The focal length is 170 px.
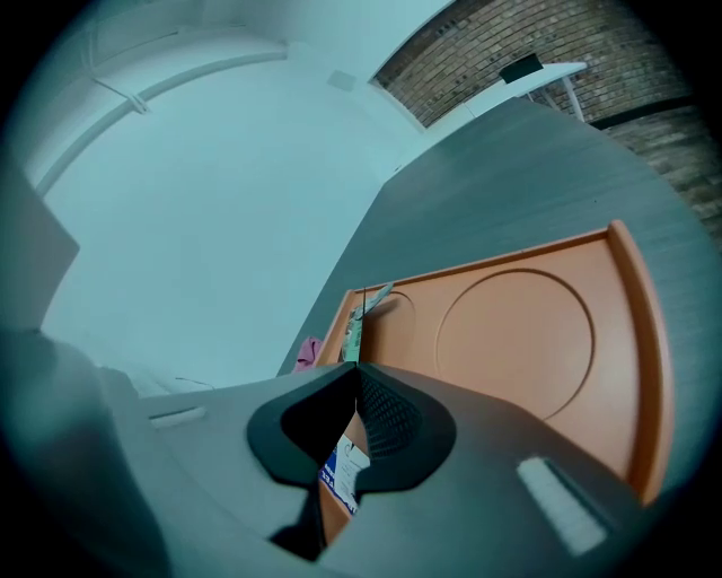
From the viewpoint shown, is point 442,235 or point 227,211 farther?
point 227,211

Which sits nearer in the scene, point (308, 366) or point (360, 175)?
point (308, 366)

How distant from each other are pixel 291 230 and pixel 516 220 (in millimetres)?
595

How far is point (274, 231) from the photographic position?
0.523m

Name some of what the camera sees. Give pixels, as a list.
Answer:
- orange tray (519, 327)

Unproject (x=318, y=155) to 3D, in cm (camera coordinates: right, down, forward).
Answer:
(-19.7, -56.8, 66.5)

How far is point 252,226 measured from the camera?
48.3 centimetres

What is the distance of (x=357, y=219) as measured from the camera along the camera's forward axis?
0.726 meters

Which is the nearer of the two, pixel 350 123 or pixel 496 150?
pixel 496 150

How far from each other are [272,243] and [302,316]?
260 mm

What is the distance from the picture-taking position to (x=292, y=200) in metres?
0.573

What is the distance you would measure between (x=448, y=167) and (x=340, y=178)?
1.645ft

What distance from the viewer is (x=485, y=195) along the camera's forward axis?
21.3cm

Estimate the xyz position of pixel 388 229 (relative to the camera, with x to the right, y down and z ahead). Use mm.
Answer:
(70, -132, 436)

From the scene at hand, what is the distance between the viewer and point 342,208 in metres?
0.691

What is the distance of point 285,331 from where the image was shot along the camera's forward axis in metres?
0.499

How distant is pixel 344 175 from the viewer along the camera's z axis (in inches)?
28.64

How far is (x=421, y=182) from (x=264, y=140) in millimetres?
647
